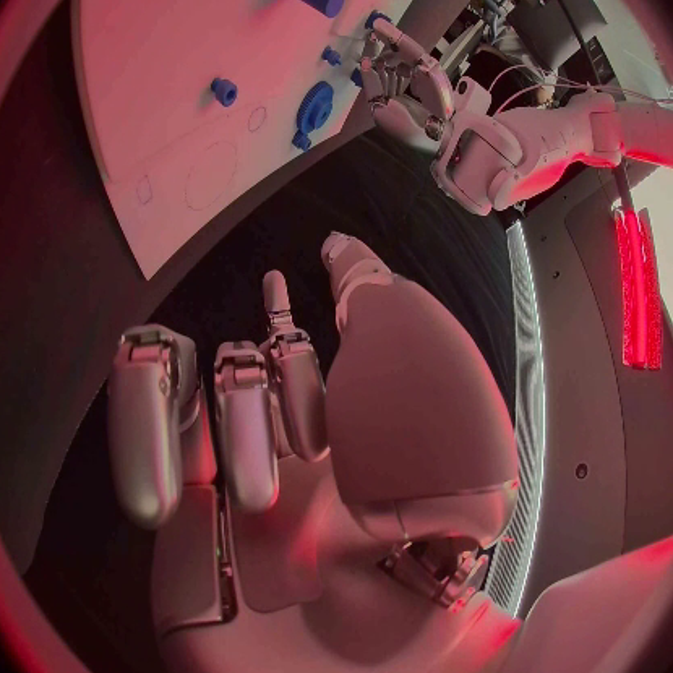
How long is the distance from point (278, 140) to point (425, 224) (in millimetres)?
1136

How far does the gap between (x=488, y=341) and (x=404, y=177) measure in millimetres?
1000

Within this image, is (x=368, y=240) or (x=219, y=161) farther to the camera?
(x=368, y=240)

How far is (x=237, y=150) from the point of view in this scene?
6.76 inches

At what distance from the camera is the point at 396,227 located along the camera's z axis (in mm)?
976

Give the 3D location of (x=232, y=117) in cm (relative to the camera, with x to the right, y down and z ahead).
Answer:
(-8.8, -14.6, 13.5)

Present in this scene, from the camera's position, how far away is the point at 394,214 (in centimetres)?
99.4

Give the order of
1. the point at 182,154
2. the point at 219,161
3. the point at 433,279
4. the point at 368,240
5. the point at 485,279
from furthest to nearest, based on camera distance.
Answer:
the point at 485,279, the point at 433,279, the point at 368,240, the point at 219,161, the point at 182,154

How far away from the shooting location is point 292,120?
21.4 centimetres

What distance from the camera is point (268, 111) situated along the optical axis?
6.54 inches

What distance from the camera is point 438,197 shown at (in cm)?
132.6

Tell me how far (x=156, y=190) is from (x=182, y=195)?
3.4cm

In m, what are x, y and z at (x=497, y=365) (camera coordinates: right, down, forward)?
(1.077, 0.170, 1.241)

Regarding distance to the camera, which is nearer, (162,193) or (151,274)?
(162,193)

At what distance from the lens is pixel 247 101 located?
0.13 metres

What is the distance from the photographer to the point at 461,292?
1179 millimetres

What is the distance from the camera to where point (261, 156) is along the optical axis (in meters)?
0.22

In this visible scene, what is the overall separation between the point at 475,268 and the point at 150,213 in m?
1.72

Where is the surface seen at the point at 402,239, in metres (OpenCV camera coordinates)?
(0.320, -0.372, 0.982)

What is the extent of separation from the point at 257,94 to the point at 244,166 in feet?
0.25

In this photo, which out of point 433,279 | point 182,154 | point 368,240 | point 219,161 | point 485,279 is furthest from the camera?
point 485,279

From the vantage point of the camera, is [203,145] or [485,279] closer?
[203,145]

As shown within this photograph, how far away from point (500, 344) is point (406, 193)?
1078mm
